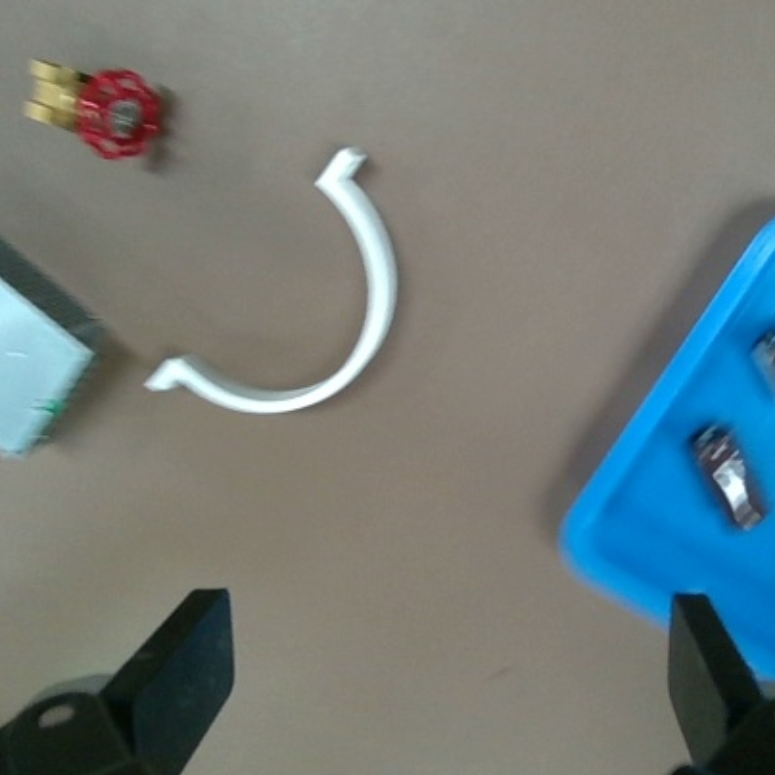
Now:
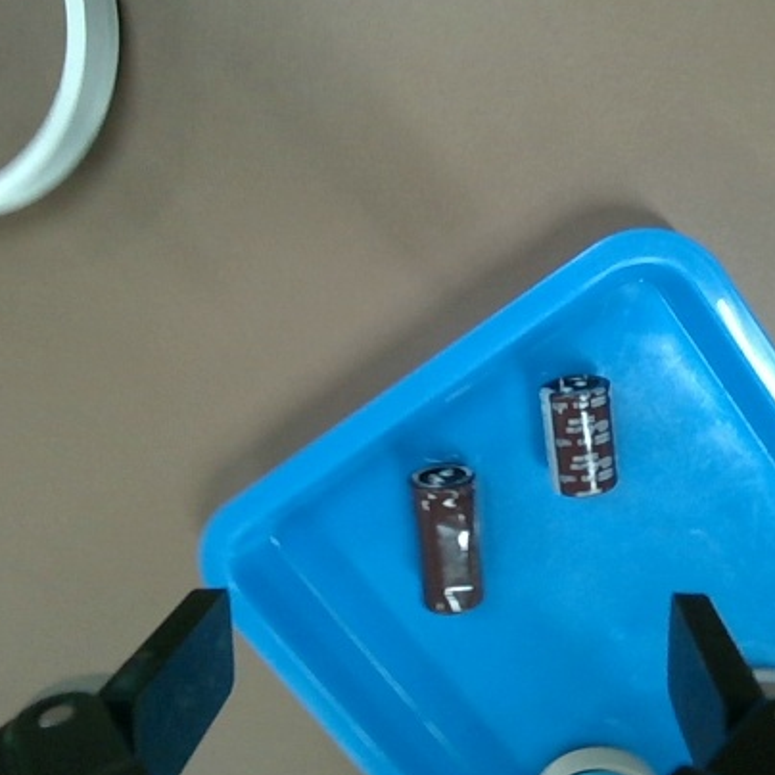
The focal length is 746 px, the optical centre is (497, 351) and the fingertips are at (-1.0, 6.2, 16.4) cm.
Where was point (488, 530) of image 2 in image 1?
[750, 461]
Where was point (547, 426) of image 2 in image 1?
[767, 373]
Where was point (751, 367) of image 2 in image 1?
out of view
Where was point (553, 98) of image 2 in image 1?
[682, 151]
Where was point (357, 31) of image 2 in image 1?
[532, 168]
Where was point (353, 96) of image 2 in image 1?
[545, 211]
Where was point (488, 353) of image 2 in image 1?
[708, 340]
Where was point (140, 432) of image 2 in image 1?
[487, 485]
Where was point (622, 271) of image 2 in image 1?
out of view
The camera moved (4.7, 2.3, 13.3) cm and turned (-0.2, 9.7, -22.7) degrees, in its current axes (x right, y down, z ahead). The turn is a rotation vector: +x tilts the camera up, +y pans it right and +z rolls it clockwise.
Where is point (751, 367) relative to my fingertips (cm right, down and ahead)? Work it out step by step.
Same point in image 1: out of view, so can't triangulate
Depth by eye ~ 29.6 cm
Right of the camera = (x - centre x) * depth / focal length = (751 - 497) * 29.6 / 746 = 10.1 cm
Down from the camera = (y - centre y) * depth / focal length = (367 - 351) * 29.6 / 746 = 0.6 cm
Offset = (right, down, depth) - fingertips = (10.1, 0.6, 29.6) - (-1.0, 6.2, 16.4) = (11.1, -5.6, 13.2) cm
Is that point where the fingertips would close? no
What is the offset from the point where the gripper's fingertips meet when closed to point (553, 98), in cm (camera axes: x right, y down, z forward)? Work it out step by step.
Same point in image 1: (682, 151)
Lens distortion: small
With the camera's turn undone = (682, 151) rotated by (0.2, -9.7, 22.7) degrees = (616, 215)
Disparity in y = 215 - 98 = 117 px
Pixels from centre = 215 - 351 = -136 px
Depth = (focal length * move down - pixels from centre * move ahead) / disparity = (746 * 2.3 - (-136) * 13.3) / 117 = (1715.8 - (-1808.8)) / 117 = 3524.6 / 117 = 30.1 cm
Right of the camera = (x - centre x) * depth / focal length = (553 - 497) * 30.1 / 746 = 2.3 cm
Down from the camera = (y - centre y) * depth / focal length = (98 - 351) * 30.1 / 746 = -10.2 cm
Offset = (right, down, depth) - fingertips = (2.3, -10.2, 30.1) - (-1.0, 6.2, 16.4) = (3.3, -16.4, 13.7) cm
Is that point where the fingertips would close? no
